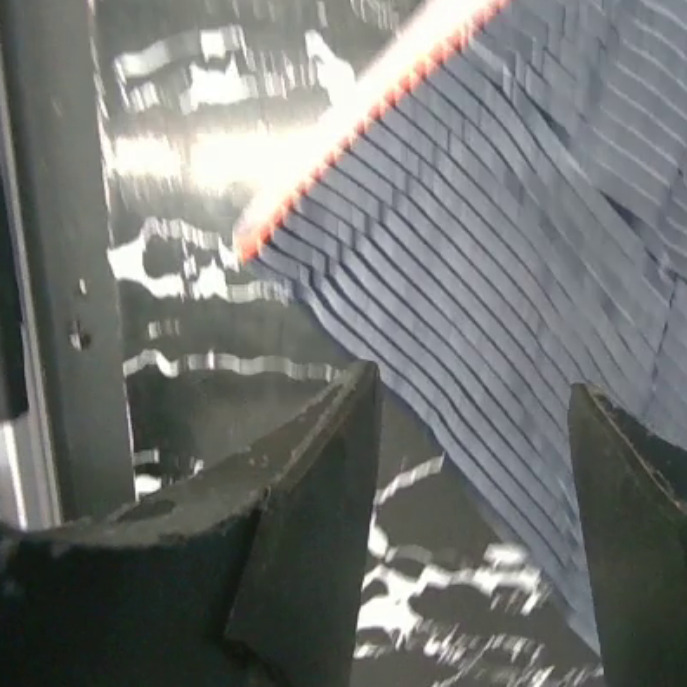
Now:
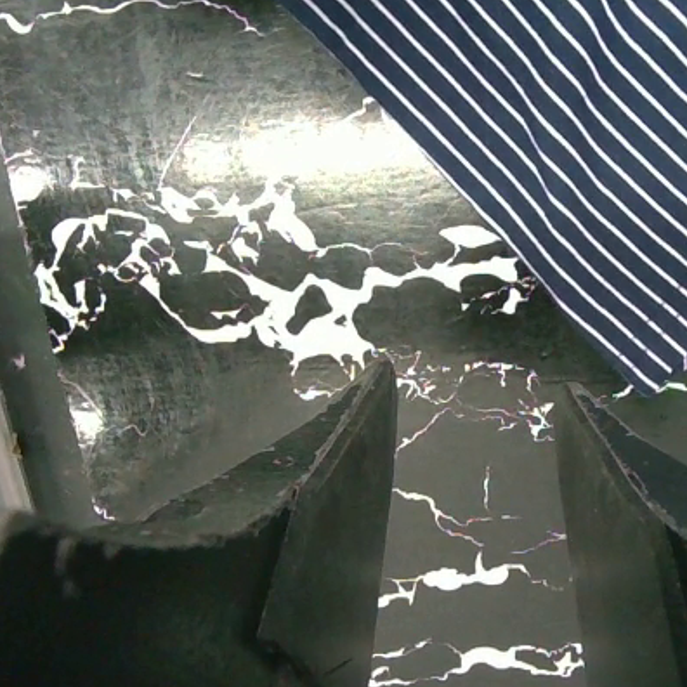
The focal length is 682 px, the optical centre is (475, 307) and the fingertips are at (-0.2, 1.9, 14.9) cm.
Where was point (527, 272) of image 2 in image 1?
[545, 579]
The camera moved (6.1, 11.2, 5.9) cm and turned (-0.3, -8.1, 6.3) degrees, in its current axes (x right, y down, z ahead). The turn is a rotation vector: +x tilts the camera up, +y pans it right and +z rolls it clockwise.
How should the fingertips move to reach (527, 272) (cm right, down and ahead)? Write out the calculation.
In image 1: (545, 579)
Lens distortion: small
Corrected for the turn = (545, 579) rotated by (0.3, 8.1, -6.3) degrees = (675, 568)
Disparity in y = 568 - 272 = 296 px
Pixels from centre = 568 - 307 = 261 px
Depth = (focal length * move down - pixels from centre * move ahead) / disparity = (682 * 11.2 - 261 * 5.9) / 296 = (7638.4 - 1539.9) / 296 = 6098.5 / 296 = 20.6 cm
Right of the camera = (x - centre x) * depth / focal length = (527 - 475) * 20.6 / 682 = 1.6 cm
Down from the camera = (y - centre y) * depth / focal length = (272 - 307) * 20.6 / 682 = -1.1 cm
Offset = (right, down, depth) - fingertips = (1.6, -1.1, 20.6) - (-0.2, 1.9, 14.9) = (1.8, -3.0, 5.7) cm
Between the fingers? no
